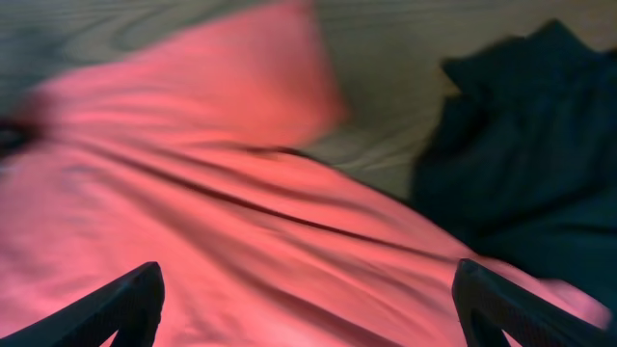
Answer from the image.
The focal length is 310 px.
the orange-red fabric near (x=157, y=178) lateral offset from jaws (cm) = left by 18.7
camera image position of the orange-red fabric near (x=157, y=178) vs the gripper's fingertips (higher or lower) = higher
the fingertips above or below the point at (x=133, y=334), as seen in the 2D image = above
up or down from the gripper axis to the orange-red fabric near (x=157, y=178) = down
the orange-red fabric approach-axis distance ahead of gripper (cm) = 27.7
